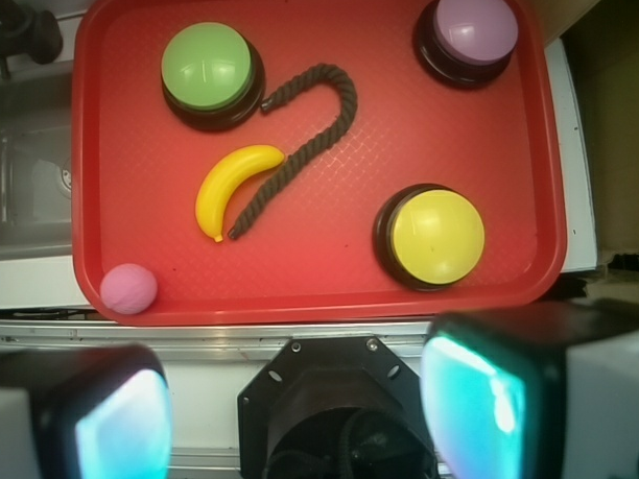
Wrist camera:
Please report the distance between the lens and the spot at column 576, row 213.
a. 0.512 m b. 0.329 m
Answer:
b.
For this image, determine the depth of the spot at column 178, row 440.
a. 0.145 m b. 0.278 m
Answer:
b.
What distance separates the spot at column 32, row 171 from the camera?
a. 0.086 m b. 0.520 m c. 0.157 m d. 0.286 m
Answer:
d.
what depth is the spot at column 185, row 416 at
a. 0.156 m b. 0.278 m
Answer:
b.
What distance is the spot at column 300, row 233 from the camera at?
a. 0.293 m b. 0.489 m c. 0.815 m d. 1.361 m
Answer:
a.
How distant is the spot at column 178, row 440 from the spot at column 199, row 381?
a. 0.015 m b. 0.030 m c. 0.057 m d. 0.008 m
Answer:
c.
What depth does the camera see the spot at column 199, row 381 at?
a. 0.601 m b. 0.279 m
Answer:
b.
